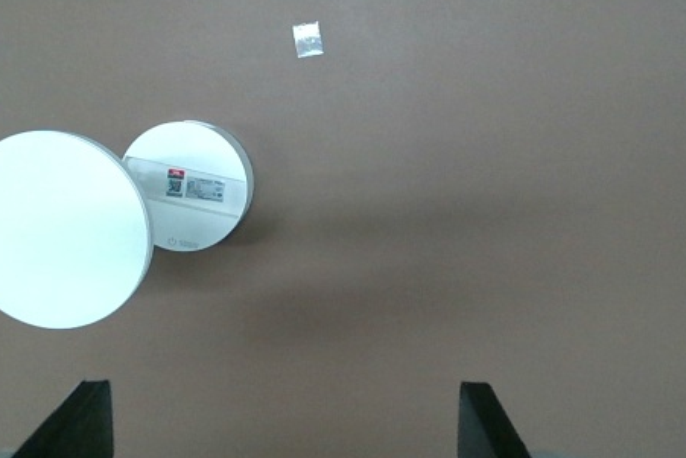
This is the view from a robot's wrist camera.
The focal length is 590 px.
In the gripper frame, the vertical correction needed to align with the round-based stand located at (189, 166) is 1.4 inches up.
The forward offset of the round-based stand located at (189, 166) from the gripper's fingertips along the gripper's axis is 14.3 inches.
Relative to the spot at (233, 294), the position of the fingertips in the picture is lower.
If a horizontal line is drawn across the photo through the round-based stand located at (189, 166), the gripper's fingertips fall below it.
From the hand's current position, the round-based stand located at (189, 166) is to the left.
